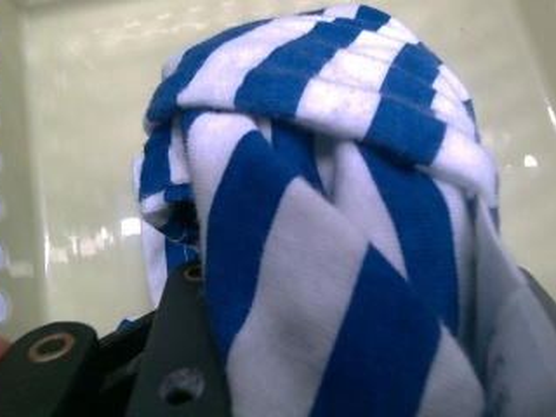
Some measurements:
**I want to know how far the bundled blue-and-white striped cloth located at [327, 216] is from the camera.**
5.8 cm

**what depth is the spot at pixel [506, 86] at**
14.1 cm

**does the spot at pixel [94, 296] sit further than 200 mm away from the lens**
no

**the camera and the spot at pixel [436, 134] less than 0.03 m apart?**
no

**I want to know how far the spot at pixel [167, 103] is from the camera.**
7.2 cm

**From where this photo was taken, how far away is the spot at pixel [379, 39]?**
8.5 cm

